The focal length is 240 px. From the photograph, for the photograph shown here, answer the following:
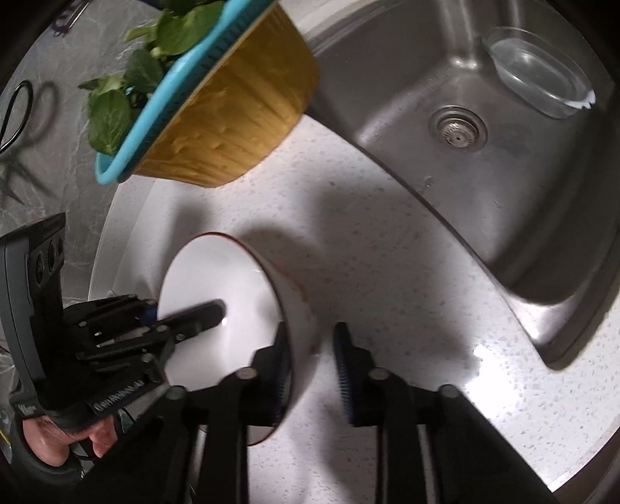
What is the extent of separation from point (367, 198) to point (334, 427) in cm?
15.4

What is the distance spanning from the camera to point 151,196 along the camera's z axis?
32.3 centimetres

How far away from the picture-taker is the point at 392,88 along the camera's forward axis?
30.1 cm

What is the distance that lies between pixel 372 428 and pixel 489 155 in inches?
15.58

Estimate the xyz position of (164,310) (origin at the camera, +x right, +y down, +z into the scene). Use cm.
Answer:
(-10.5, 3.0, 14.6)

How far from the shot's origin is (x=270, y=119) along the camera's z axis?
0.504 feet

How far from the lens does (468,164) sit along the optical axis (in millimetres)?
283

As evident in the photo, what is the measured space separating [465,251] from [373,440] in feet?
0.424

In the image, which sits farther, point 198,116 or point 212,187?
point 212,187

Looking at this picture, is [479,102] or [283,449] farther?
[479,102]

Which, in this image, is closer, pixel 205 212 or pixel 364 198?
pixel 364 198

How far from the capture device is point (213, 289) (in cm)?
16.2

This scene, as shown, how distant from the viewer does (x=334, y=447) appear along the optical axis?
13.4 cm

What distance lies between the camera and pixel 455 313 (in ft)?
0.359

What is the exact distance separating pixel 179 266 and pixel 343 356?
118 mm

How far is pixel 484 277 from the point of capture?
0.337ft

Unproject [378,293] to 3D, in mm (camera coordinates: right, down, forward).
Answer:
(39, 15, 134)

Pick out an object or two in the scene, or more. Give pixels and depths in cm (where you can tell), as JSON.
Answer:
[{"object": "bowl", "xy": [217, 279], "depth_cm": 16.0}, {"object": "clear glass dish", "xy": [538, 73]}, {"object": "steel sink", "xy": [503, 174], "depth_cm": 25.3}]
